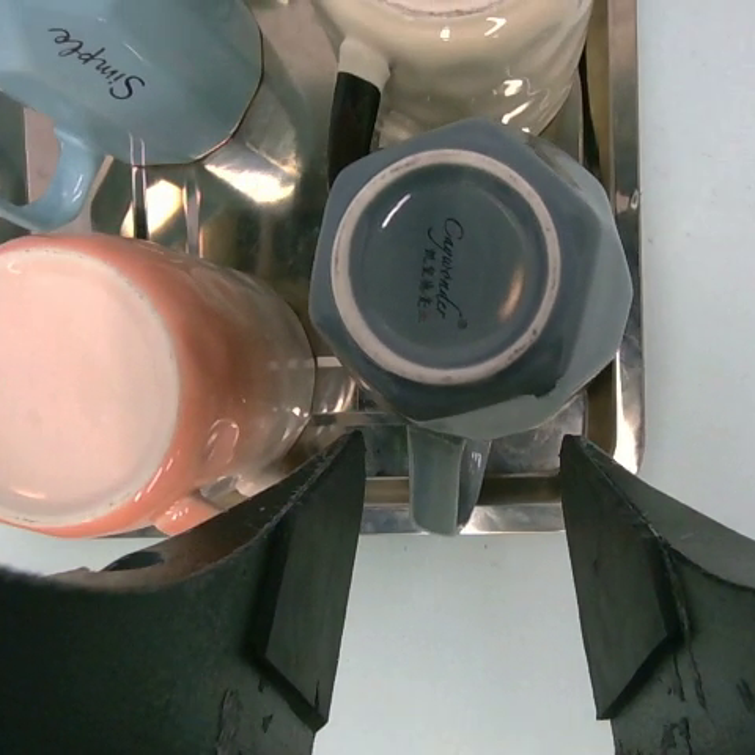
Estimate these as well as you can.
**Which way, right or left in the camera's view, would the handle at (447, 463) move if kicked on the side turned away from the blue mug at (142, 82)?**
left

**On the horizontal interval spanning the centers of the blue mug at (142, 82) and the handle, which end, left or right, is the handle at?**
right

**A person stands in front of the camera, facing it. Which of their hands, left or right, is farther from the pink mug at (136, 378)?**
left

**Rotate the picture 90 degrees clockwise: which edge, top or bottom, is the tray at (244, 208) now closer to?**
top

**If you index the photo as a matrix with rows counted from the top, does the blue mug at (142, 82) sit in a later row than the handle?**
no

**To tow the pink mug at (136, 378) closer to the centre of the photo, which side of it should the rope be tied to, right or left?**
right

